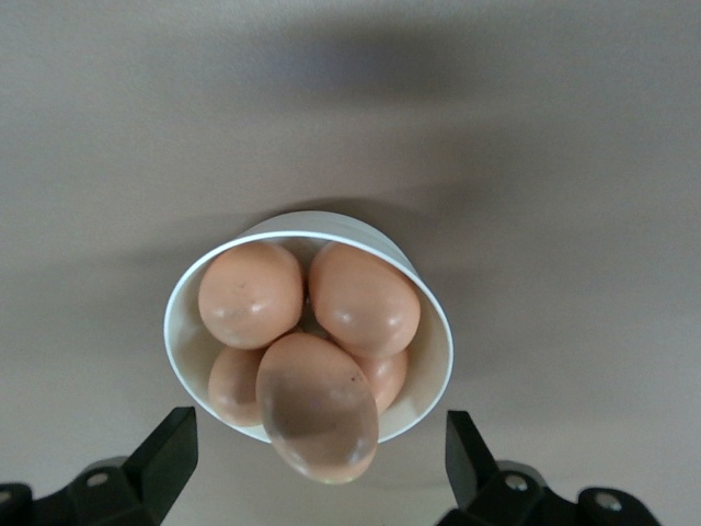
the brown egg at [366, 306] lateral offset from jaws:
0.6 in right
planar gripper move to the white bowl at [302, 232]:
0.3 in left; 2.8 in up
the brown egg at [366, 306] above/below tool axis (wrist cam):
1.8 in up
